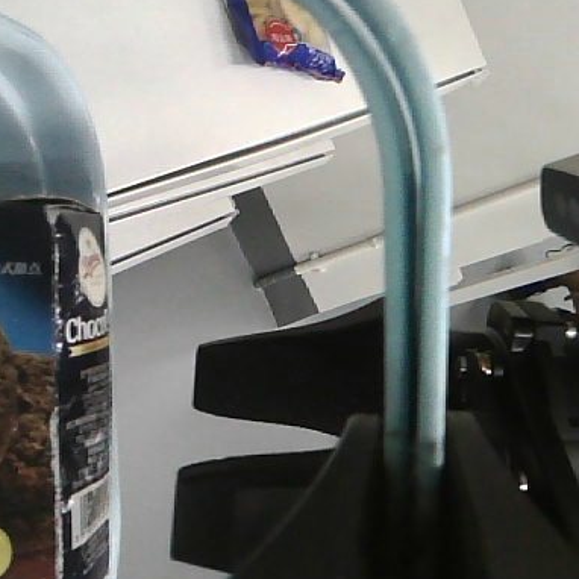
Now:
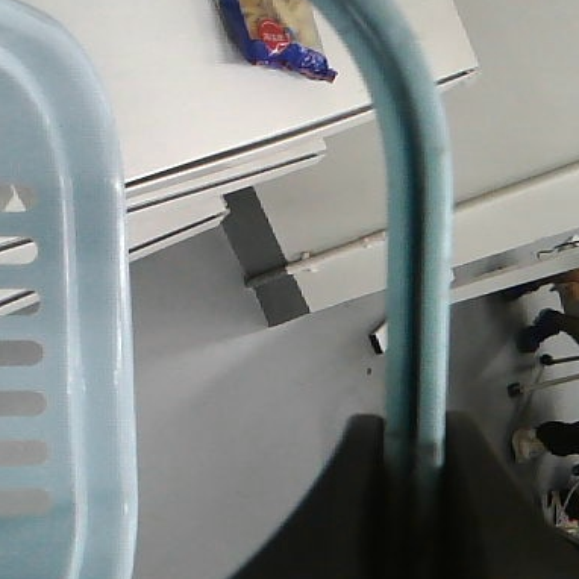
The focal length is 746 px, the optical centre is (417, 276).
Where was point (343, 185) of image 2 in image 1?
[351, 185]
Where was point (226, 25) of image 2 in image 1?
[234, 25]
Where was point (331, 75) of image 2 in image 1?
[339, 75]
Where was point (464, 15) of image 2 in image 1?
[472, 15]
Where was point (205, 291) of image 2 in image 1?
[214, 291]
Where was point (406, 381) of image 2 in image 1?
moved
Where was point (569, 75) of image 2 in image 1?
[577, 73]
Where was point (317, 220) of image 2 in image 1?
[326, 220]
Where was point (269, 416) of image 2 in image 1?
hidden
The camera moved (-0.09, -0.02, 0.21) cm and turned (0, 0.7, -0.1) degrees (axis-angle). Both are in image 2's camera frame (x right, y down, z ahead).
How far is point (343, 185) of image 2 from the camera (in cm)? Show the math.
Same point in image 1: (351, 185)
Lens distortion: small
With the camera's turn undone = (351, 185) rotated by (0, -0.7, 0.1) degrees = (342, 185)
Parallax in x = 342 - 343 = -1 px, too small to triangulate
Depth by eye ~ 176.4 cm
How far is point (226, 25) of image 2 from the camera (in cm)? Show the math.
Same point in image 1: (234, 25)
Lens distortion: small
With the camera's turn undone = (234, 25) rotated by (0, -0.7, 0.1) degrees = (225, 24)
Parallax in x = 225 - 226 = -1 px, too small to triangulate
Depth by eye ~ 63.8 cm
